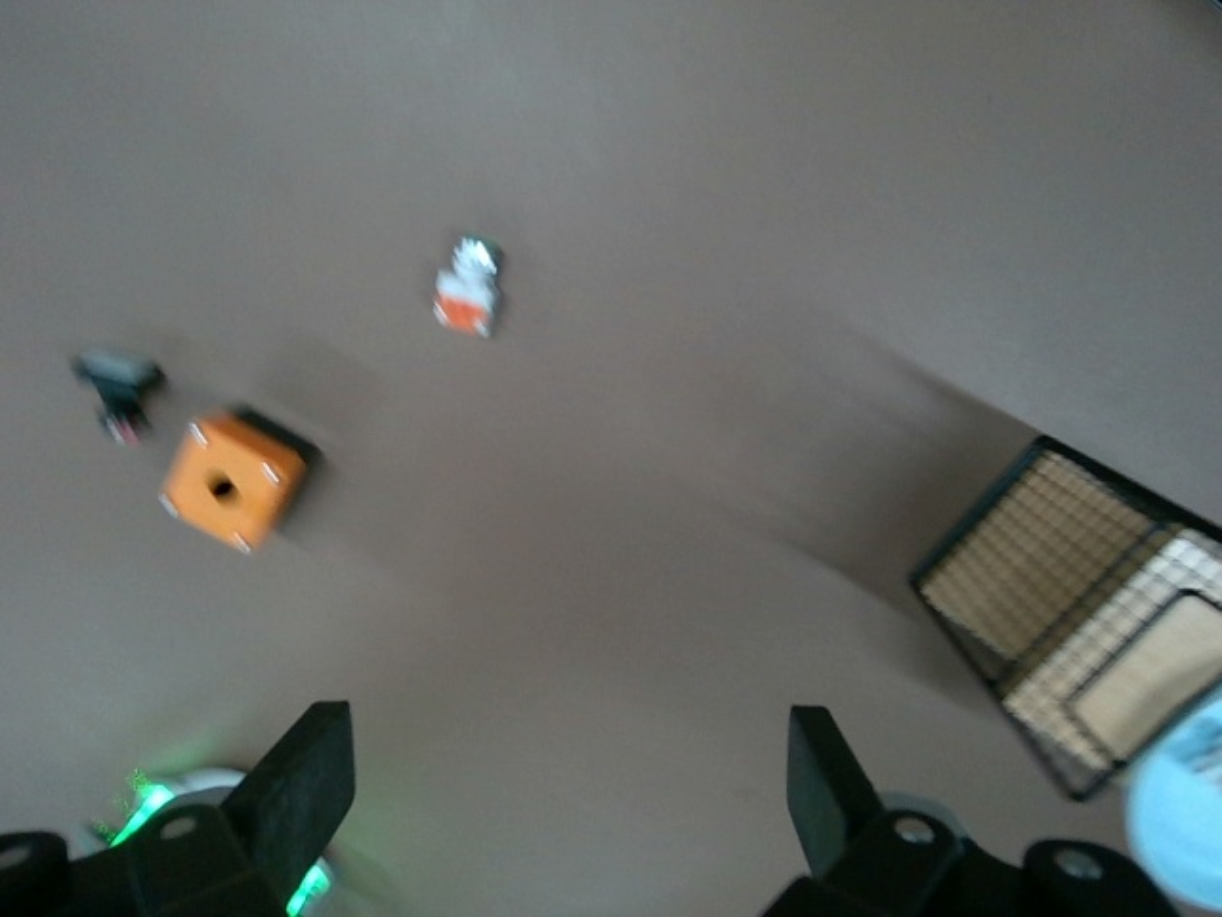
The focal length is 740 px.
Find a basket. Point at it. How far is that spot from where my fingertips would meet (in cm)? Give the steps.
Where the fingertips would meet: pixel (570, 746), depth: about 16.4 cm
Basket: pixel (1079, 612), depth: about 45.3 cm
Forward = object depth - fingertip depth = 45.3 - 16.4 = 28.9 cm
Right of the fingertips: about 29.6 cm
Down from the fingertips: about 2.8 cm
Distance = sqrt(forward^2 + right^2 + down^2) = sqrt(28.9^2 + 29.6^2 + 2.8^2) = 41.5 cm
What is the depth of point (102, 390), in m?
0.561
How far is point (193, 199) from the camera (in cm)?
54.1
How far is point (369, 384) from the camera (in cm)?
58.1
